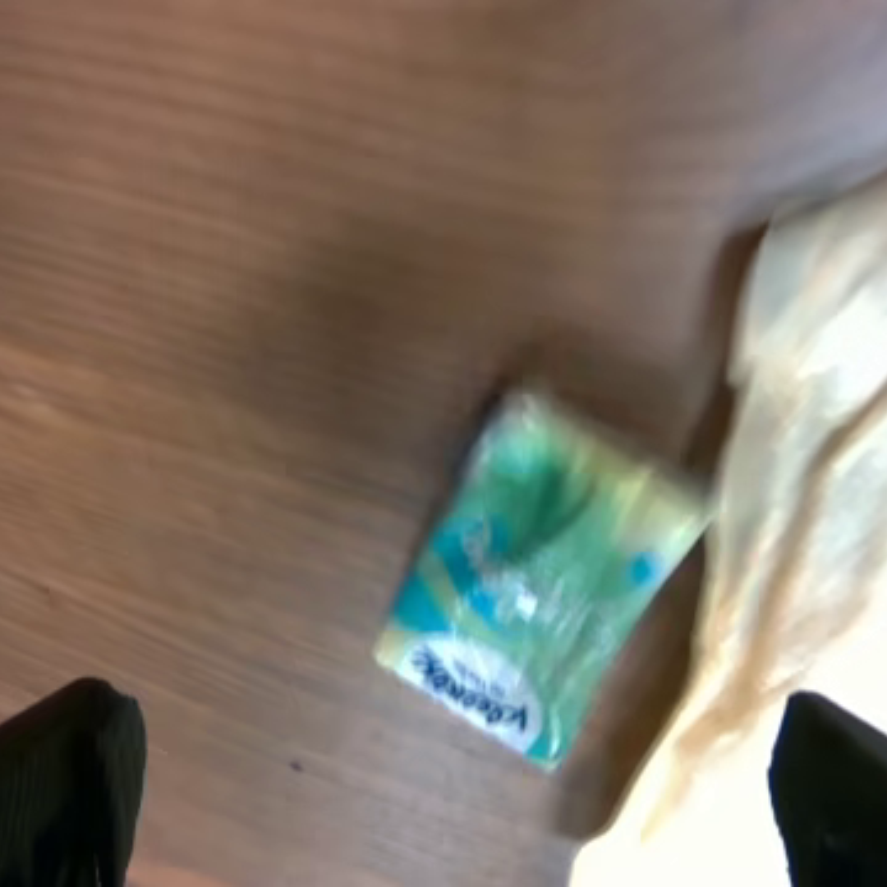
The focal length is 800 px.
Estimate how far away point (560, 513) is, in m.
0.166
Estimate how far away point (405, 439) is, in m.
0.200
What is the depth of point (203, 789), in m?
0.250
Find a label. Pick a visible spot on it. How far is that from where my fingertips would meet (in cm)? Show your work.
Where the fingertips would meet: at (438, 729), depth ≈ 9.5 cm
Label: at (457, 668), depth ≈ 18.1 cm
Ahead = object depth - fingertip depth = 18.1 - 9.5 = 8.6 cm
Right of the fingertips ≈ 0.3 cm
Down from the fingertips ≈ 1.6 cm
Distance = sqrt(ahead^2 + right^2 + down^2) = sqrt(8.6^2 + 0.3^2 + 1.6^2) = 8.8 cm
